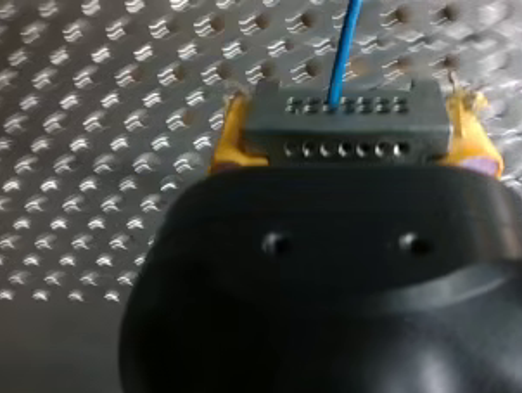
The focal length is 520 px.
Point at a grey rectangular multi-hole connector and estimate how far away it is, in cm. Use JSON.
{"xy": [388, 125], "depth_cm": 12.0}
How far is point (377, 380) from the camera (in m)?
0.07
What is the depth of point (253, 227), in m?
0.08
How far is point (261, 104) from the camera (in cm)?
12.9
